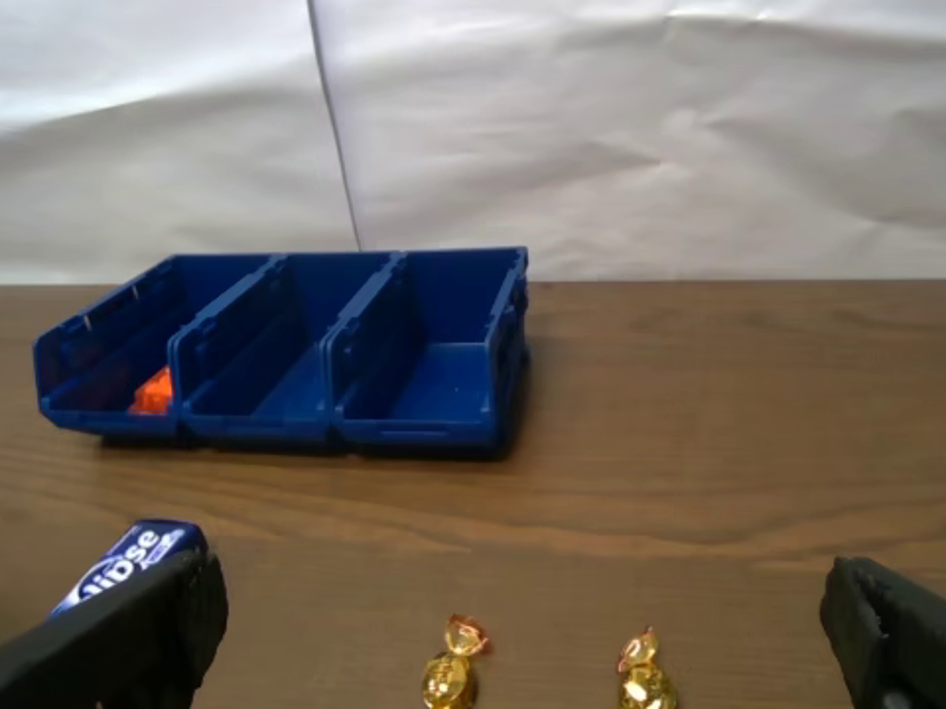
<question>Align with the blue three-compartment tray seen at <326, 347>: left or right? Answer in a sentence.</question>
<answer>With respect to the fingers, the blue three-compartment tray seen at <326, 347> is located on the left.</answer>
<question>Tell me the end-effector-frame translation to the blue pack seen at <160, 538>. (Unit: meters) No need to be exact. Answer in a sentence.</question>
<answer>Go 0.19 m to the left, 0.15 m down and 0.16 m forward.</answer>
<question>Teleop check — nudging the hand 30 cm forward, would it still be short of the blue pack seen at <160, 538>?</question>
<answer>No.</answer>
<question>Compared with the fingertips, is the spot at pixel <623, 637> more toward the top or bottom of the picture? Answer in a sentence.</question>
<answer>The spot at pixel <623, 637> is closer to the bottom edge than the fingertips.</answer>
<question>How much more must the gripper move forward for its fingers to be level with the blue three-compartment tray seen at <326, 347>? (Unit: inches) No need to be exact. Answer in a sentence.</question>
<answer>Along the tool axis, the blue three-compartment tray seen at <326, 347> sits beyond the tool tip by 10 in.</answer>
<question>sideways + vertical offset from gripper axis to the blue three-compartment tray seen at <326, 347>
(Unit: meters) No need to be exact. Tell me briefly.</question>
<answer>It's 0.12 m to the left and 0.09 m down.</answer>
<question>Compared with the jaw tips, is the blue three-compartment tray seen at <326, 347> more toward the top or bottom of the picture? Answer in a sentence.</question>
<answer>The blue three-compartment tray seen at <326, 347> is closer to the top edge than the jaw tips.</answer>
